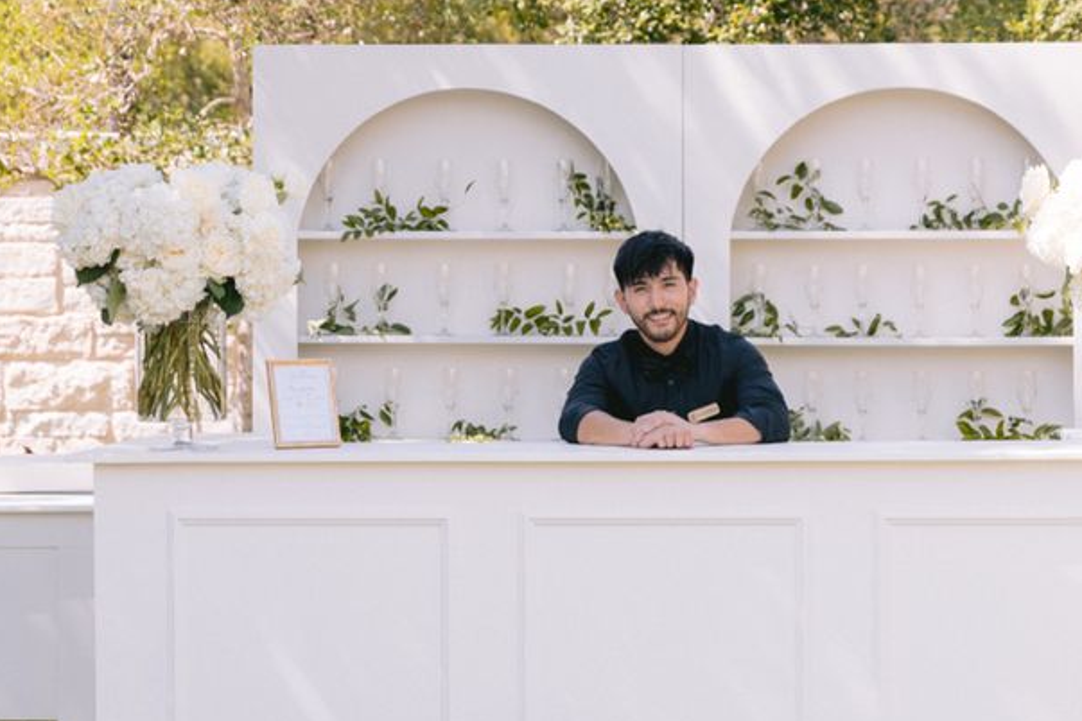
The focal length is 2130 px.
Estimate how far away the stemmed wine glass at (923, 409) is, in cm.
667.6
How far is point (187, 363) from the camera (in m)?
4.219
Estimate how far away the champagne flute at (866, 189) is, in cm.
668.4
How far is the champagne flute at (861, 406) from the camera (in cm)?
666.0
